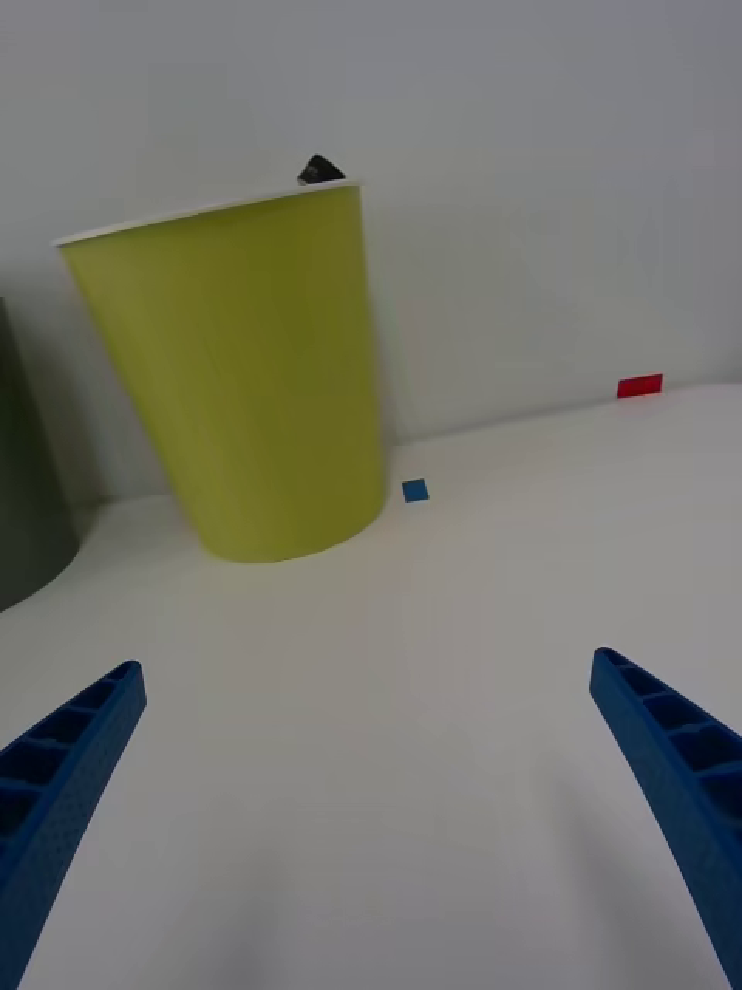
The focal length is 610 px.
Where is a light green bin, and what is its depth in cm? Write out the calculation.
Position in the image: (254, 378)
Edge pixels: (205, 210), (317, 553)
Apparent size = √((317 - 205)² + (553 - 210)²) = 361 px
Real size ≈ 23.0 cm
Distance from the camera = focal length · real size / apparent size = 610 · 23.0 / 361 = 38.9 cm
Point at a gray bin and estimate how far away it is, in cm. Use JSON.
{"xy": [23, 495], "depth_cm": 44.1}
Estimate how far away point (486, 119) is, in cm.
46.9
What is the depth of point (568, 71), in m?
0.459
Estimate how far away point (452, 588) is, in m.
0.368
